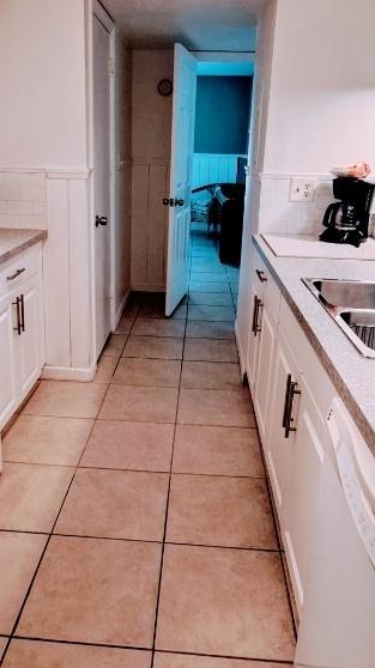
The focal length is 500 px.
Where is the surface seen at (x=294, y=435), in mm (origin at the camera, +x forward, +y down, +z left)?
(1656, 307, -333)

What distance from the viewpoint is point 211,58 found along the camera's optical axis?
13.9ft

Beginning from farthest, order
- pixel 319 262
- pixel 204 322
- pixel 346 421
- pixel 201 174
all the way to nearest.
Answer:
1. pixel 201 174
2. pixel 204 322
3. pixel 319 262
4. pixel 346 421

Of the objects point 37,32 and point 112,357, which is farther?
point 112,357

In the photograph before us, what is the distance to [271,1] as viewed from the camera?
2.57 meters

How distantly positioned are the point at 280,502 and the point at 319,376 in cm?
71

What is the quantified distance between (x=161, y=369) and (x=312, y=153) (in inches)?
62.0

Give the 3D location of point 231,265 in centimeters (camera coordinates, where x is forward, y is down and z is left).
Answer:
(595, -86, -51)

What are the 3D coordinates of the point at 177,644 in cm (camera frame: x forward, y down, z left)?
(157, 89, 3)

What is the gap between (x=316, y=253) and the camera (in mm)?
2253

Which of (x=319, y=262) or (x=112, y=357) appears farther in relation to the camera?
(x=112, y=357)

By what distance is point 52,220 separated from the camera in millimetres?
2751

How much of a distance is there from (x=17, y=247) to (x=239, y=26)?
2.33m

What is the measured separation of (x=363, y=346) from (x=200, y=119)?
21.7ft

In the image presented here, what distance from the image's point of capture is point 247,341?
120 inches

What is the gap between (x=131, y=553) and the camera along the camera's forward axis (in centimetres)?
187

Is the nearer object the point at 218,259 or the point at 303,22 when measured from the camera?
the point at 303,22

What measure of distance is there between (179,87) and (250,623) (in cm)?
311

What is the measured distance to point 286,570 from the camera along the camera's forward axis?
177 cm

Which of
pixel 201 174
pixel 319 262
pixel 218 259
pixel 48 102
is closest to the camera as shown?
pixel 319 262

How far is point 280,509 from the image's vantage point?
1.86 m

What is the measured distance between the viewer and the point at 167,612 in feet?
5.46

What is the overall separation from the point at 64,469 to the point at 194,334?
1.77 m
